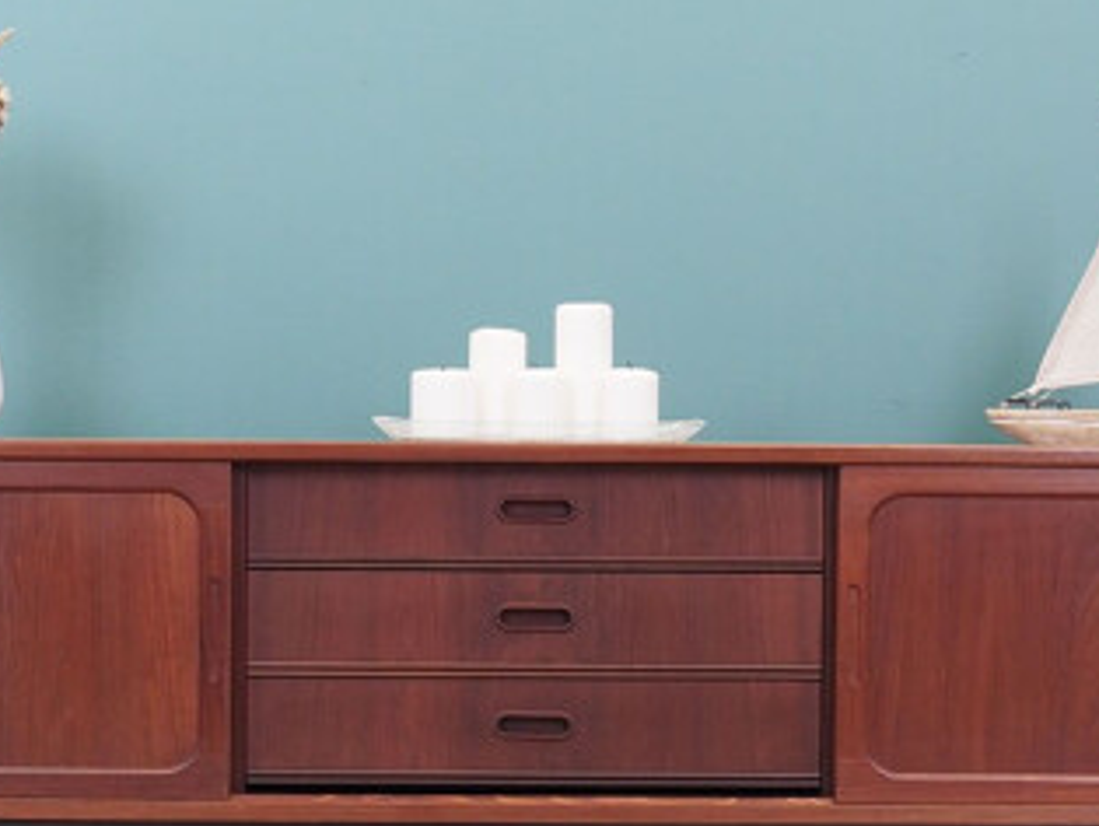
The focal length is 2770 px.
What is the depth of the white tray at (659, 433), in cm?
305.3
